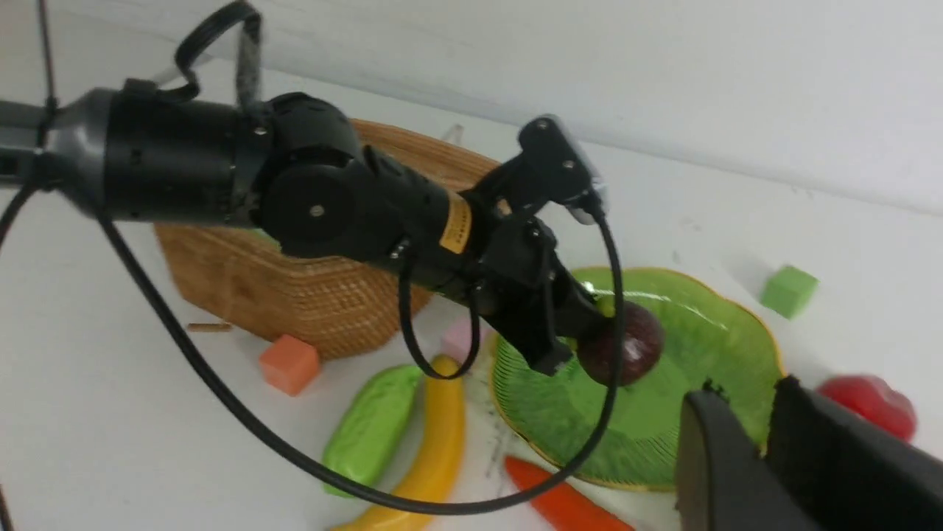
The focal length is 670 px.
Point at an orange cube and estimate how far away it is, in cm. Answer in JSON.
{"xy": [289, 362], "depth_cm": 58.3}
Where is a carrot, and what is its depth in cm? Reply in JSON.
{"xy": [564, 507], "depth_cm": 48.3}
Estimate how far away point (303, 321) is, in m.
0.589
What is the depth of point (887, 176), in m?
0.758
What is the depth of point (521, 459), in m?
0.531
